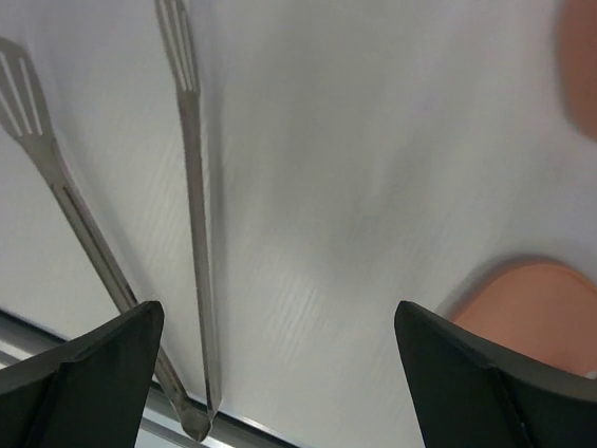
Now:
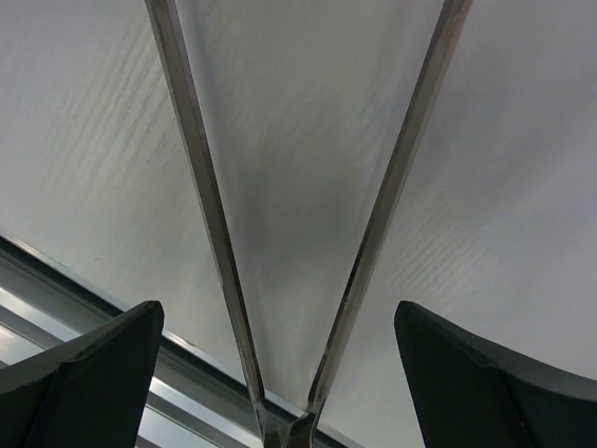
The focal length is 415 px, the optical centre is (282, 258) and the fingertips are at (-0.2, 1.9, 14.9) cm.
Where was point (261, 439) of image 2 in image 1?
[181, 422]
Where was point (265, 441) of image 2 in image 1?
[183, 423]
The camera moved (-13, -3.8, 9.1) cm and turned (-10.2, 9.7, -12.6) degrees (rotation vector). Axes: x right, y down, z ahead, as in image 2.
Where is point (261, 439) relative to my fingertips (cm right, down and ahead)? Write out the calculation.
In image 1: (181, 422)
Lens distortion: small
Without the rotation = (181, 422) rotated by (10.2, -9.7, 12.6) degrees = (83, 316)
Disparity in x = 83 − 261 = -178 px
Pixels from centre = 83 − 282 = -199 px
Depth = (focal length × move right − pixels from centre × move ahead) ÷ disparity = (415 × (-13) − (-199) × 9.1) ÷ (-178) = (-5395 − (-1810.9)) ÷ (-178) = -3584.1 ÷ (-178) = 20.1 cm
Right of the camera = (x − centre x) × depth ÷ focal length = (261 − 282) × 20.1 ÷ 415 = -1.0 cm
Down from the camera = (y − centre y) × depth ÷ focal length = (439 − 258) × 20.1 ÷ 415 = 8.8 cm
From the fingertips = (right, down, depth) − fingertips = (-1.0, 8.8, 20.1) − (-0.2, 1.9, 14.9) = (-0.8, 6.9, 5.2) cm
Between the fingers? no
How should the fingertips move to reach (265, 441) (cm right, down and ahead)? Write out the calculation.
In image 1: (183, 423)
Lens distortion: small
Without the rotation = (183, 423) rotated by (10.2, -9.7, 12.6) degrees = (85, 317)
Disparity in x = 85 − 265 = -180 px
Pixels from centre = 85 − 282 = -197 px
Depth = (focal length × move right − pixels from centre × move ahead) ÷ disparity = (415 × (-13) − (-197) × 9.1) ÷ (-180) = (-5395 − (-1792.7)) ÷ (-180) = -3602.3 ÷ (-180) = 20.0 cm
Right of the camera = (x − centre x) × depth ÷ focal length = (265 − 282) × 20.0 ÷ 415 = -0.8 cm
Down from the camera = (y − centre y) × depth ÷ focal length = (441 − 258) × 20.0 ÷ 415 = 8.8 cm
From the fingertips = (right, down, depth) − fingertips = (-0.8, 8.8, 20.0) − (-0.2, 1.9, 14.9) = (-0.6, 6.9, 5.1) cm
Between the fingers? no
